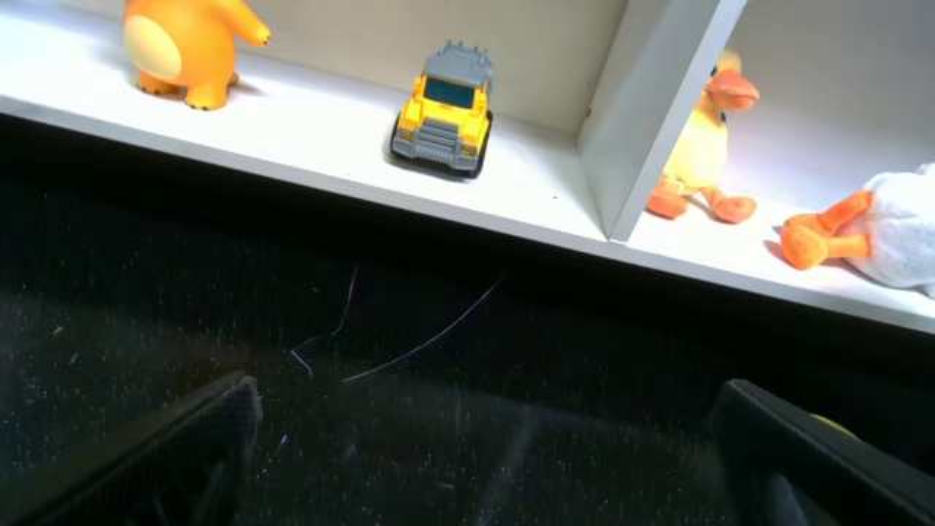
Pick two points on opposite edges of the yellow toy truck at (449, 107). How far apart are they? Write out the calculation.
Actual span ≈ 7.6 cm
Endpoints: (433, 164), (467, 49)
Span in the image = √((467 − 433)² + (164 − 49)²) = 120 px
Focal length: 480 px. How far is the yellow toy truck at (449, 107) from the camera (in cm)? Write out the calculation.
Depth = focal length × actual span ÷ span in the image = 480 × 7.6 ÷ 120 = 30.4 cm
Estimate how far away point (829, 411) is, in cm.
35.7
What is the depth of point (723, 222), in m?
0.368
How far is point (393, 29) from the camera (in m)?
0.425
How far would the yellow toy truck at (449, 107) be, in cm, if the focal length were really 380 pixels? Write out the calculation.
Depth = focal length × actual span ÷ span in the image = 380 × 7.6 ÷ 120 = 24.1 cm
